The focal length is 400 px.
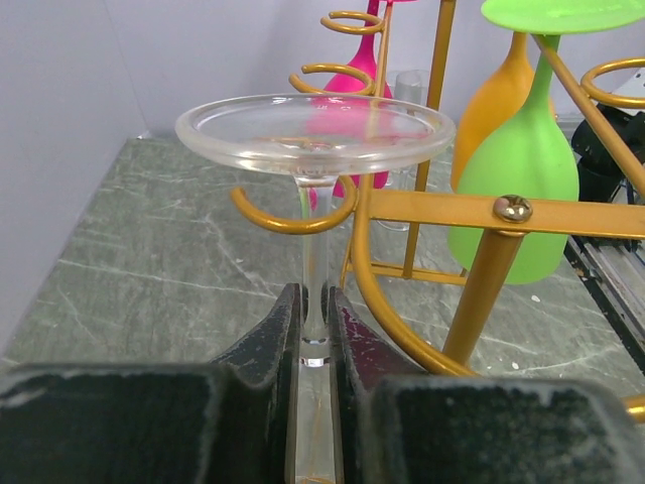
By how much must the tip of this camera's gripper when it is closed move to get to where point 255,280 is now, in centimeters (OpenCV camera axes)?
(-8.7, 2.8, 36.6)

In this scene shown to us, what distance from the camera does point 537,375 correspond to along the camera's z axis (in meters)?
0.419

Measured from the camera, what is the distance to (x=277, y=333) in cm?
9.8

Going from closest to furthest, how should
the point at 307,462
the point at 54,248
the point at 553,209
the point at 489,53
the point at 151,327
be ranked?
the point at 553,209 → the point at 307,462 → the point at 151,327 → the point at 54,248 → the point at 489,53

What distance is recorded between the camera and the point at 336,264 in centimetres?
53.1

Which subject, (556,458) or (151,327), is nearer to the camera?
(556,458)

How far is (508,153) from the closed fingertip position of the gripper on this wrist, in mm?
160

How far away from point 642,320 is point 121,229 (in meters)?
0.704

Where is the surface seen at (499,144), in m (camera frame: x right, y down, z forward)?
(0.109, -0.061, 0.241)

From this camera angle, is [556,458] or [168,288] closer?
[556,458]

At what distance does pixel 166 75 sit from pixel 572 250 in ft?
2.462

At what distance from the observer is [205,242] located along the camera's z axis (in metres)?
0.565

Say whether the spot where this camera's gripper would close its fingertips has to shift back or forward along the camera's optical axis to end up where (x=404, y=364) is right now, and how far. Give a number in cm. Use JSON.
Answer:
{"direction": "back", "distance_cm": 6.9}

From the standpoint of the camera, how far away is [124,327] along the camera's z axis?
46.4 cm

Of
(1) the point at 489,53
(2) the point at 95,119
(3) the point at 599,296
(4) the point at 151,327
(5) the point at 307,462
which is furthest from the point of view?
(1) the point at 489,53

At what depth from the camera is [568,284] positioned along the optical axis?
50.8 cm

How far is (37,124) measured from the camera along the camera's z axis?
20.20 inches

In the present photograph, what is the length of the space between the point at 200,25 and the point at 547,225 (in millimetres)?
743

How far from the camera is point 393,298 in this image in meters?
0.493

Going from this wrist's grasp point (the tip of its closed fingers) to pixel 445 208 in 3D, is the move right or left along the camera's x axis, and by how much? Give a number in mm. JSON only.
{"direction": "right", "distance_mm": 32}

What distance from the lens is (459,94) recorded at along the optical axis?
79.1cm

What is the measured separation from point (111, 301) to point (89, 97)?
1.173 feet

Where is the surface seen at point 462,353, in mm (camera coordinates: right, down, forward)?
(52, 40, 145)

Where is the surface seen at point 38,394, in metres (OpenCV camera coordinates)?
(-0.024, 0.013, 0.033)

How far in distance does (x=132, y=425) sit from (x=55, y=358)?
1.656 ft

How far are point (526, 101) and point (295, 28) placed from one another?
0.574 meters
